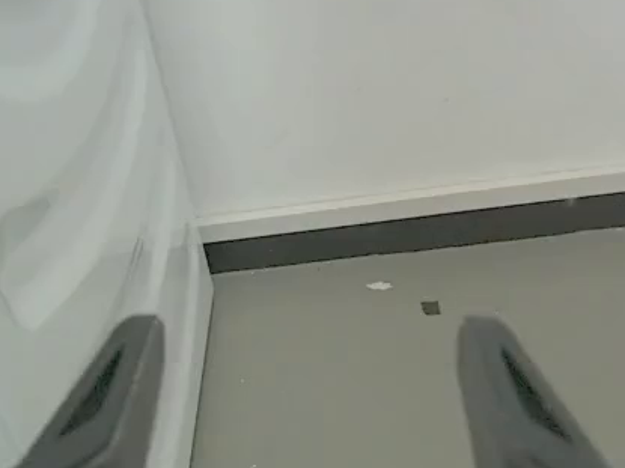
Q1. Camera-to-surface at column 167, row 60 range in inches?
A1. 27.6

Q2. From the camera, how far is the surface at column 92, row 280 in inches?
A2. 16.8

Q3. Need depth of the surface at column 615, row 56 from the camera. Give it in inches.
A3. 27.9

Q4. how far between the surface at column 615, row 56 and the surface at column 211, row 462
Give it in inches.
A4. 20.6

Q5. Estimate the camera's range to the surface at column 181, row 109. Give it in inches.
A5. 28.6

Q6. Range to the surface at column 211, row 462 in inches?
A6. 23.8

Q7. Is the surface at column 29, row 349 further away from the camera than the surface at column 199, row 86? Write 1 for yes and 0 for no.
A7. 0

